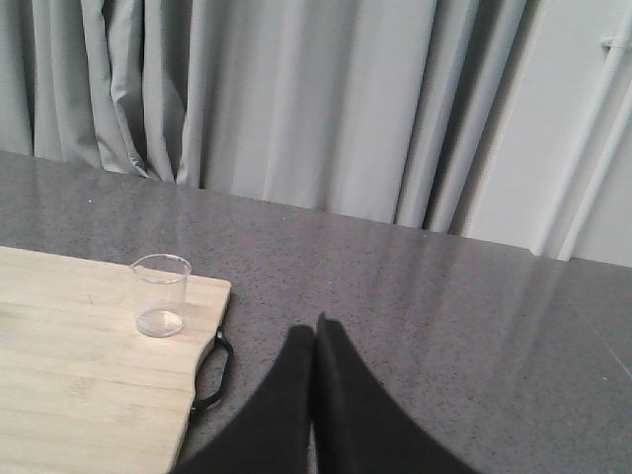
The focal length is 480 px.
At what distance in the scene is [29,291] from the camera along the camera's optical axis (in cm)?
46.4

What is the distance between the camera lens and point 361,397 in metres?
0.082

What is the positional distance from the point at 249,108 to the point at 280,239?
0.798ft

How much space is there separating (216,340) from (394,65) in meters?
0.499

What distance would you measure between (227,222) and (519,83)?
49.2 cm

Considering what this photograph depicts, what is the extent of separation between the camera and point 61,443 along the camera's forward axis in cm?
32.0

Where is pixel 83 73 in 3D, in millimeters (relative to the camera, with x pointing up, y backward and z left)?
(244, -779, 377)

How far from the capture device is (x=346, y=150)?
814mm

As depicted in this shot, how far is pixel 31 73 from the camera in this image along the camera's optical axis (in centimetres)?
79.9

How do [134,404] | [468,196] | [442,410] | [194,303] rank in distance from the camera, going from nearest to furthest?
[134,404] → [442,410] → [194,303] → [468,196]

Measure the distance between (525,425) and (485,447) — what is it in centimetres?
5.8

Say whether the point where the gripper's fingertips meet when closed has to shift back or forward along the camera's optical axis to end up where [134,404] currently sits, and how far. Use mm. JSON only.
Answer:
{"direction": "forward", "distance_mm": 243}

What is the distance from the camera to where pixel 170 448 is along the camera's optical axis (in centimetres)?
33.2

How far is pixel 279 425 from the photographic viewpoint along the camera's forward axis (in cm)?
7.3

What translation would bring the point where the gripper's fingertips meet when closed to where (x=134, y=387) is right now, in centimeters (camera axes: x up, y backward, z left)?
(-9.3, -25.9, 14.3)

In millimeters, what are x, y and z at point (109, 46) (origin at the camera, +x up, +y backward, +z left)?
(272, -740, 319)

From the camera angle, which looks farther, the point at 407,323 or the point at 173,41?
the point at 173,41

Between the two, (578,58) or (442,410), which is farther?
(578,58)

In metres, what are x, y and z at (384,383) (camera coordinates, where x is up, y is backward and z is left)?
(-0.148, -0.458, -0.061)

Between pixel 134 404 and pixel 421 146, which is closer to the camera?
pixel 134 404

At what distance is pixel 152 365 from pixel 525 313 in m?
0.466

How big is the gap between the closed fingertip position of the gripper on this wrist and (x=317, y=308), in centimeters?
44.4

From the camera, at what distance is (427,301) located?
0.614 metres

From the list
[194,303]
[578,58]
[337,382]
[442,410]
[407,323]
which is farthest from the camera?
[578,58]

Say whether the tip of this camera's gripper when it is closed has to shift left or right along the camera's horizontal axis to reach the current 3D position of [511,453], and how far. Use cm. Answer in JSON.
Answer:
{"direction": "right", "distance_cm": 15.8}

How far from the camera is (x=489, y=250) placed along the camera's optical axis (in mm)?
803

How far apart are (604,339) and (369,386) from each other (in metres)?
0.635
